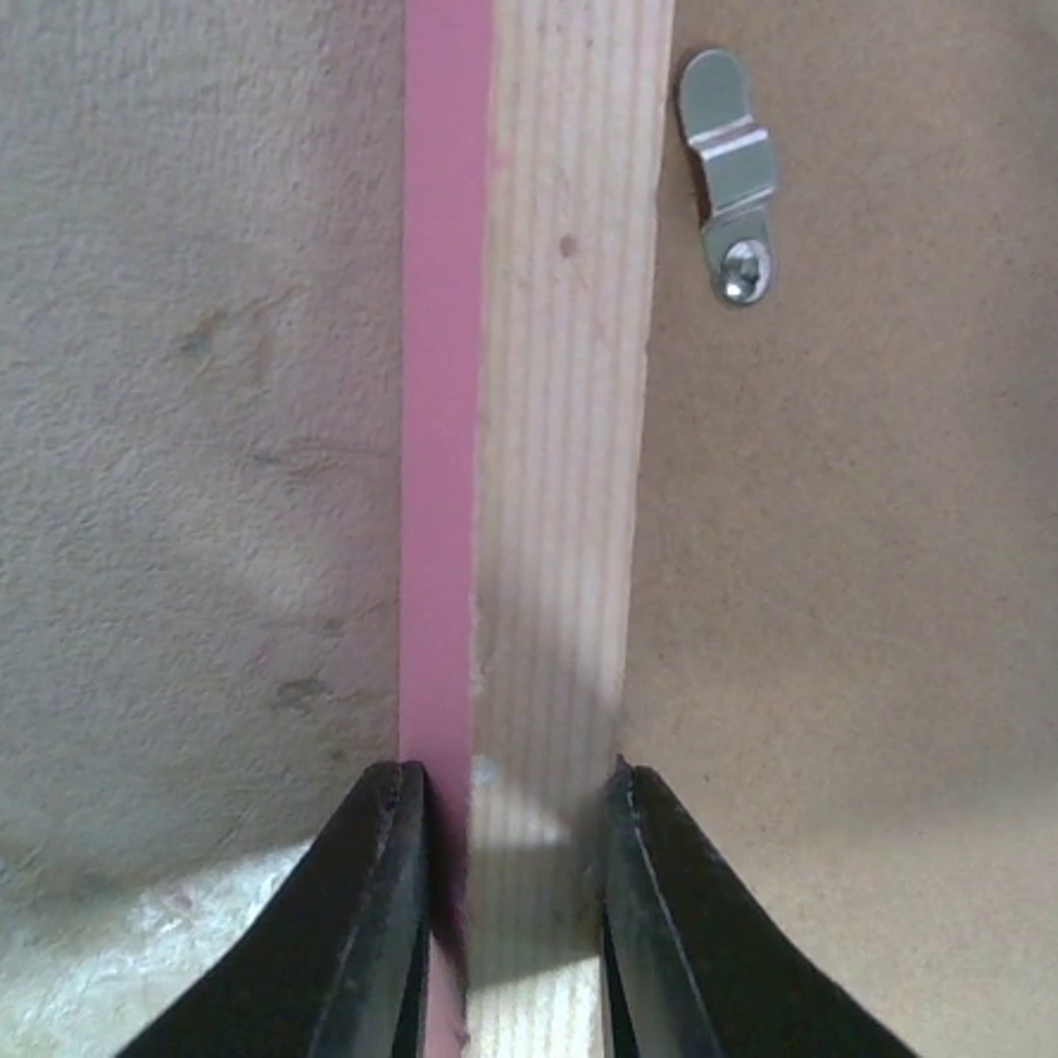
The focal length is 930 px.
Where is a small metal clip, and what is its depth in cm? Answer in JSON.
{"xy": [733, 148], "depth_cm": 8.8}
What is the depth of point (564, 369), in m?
0.074
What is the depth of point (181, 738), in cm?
8.9
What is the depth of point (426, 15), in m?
0.076
